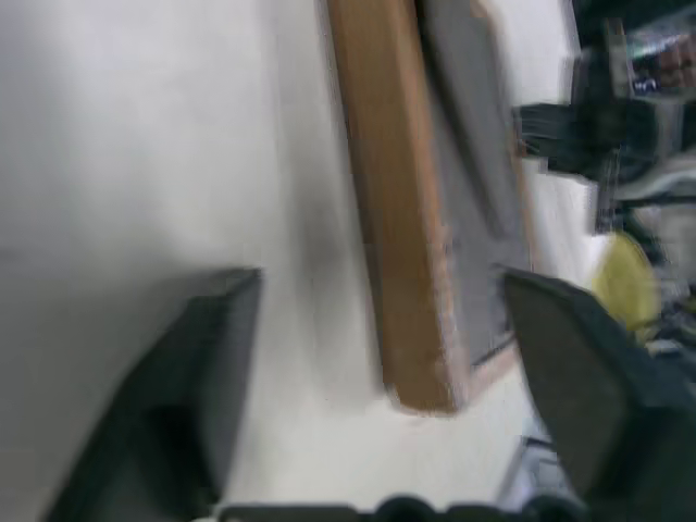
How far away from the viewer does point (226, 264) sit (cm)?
The depth is 10.1 centimeters.
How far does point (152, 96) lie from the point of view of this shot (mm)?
Roughly 92 millimeters.
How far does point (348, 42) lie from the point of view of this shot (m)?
The camera is 0.142 meters from point (348, 42).
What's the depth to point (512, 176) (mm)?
The camera is 229 millimeters from point (512, 176).
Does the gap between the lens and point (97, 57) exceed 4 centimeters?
yes
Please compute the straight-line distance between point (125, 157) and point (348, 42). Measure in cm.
That's roughly 8.9 centimeters.
